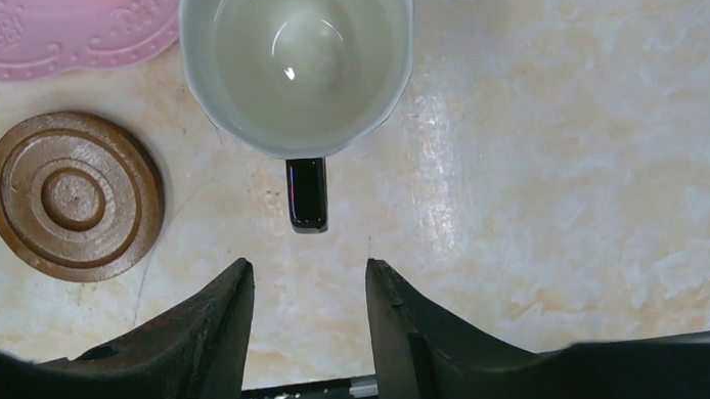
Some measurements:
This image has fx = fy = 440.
### Compared to the brown saucer located at 75,186, does the cream mug lie to the left or the right in this wrist-camera image?
right

### with the cream mug as reference, is the brown saucer located at 75,186 up or down in the image
down

### depth relative to the camera, the brown saucer located at 75,186 vs the cream mug: farther or closer?
farther

